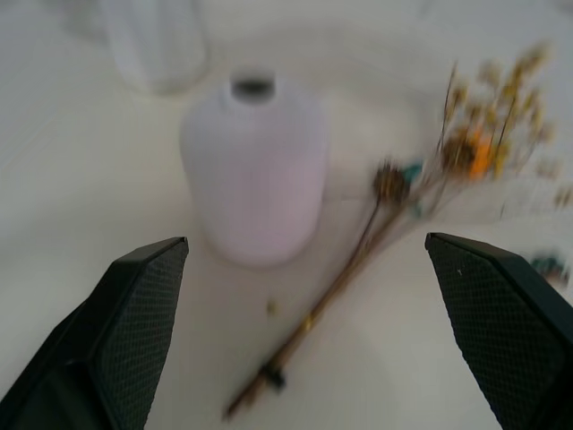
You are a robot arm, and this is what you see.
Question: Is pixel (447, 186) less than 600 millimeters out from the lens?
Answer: Yes

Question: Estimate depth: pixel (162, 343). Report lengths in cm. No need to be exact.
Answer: 8 centimeters

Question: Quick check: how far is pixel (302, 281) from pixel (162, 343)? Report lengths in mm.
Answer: 128 millimeters

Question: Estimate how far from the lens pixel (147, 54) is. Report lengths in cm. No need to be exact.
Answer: 26 centimeters

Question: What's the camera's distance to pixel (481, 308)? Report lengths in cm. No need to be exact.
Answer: 8 centimeters

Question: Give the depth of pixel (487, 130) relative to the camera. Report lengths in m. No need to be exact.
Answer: 0.24 meters

